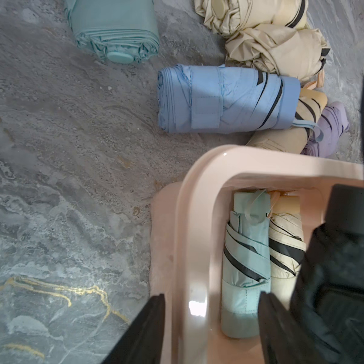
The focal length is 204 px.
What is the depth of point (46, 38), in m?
0.168
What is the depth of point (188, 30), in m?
0.232
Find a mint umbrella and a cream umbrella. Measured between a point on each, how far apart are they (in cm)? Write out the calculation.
Mint umbrella: at (245, 251), depth ≈ 20.1 cm
Cream umbrella: at (285, 240), depth ≈ 21.5 cm
Gap in the image plane ≈ 4.6 cm
Depth gap = 21.5 - 20.1 = 1.4 cm
Distance = sqrt(gap in the image plane^2 + depth gap^2) = sqrt(4.6^2 + 1.4^2) = 4.8 cm
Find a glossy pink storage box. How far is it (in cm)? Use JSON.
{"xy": [201, 196], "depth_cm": 8.9}
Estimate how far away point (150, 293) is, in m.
0.216
